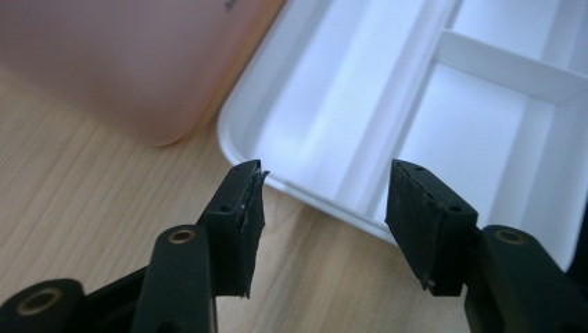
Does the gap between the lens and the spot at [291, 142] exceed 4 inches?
Yes.

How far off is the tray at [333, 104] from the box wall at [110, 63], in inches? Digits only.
4.3

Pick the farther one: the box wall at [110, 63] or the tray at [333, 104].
tray

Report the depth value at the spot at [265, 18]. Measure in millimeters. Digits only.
191

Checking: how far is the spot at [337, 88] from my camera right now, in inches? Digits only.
6.9

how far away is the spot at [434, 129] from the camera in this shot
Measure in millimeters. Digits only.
166

